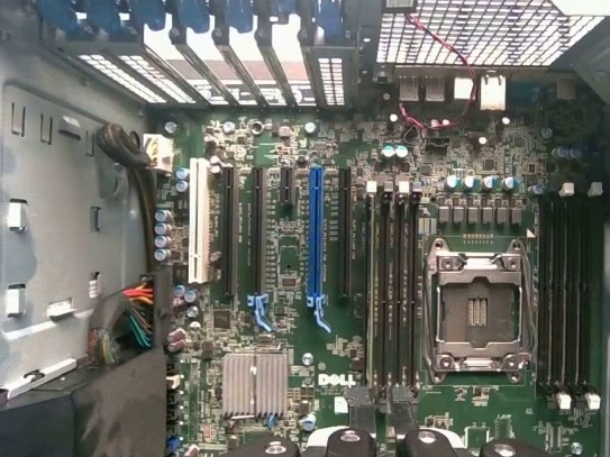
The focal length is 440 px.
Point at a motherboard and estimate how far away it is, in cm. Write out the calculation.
Pixel: (345, 252)
Edge pixels: (174, 283), (600, 277)
Apparent size = √((600 - 174)² + (283 - 277)²) = 426 px
Real size ≈ 30.7 cm
Depth = focal length · real size / apparent size = 440 · 30.7 / 426 = 31.7 cm
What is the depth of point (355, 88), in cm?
27.3
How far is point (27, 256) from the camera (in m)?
0.204
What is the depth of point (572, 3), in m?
0.184
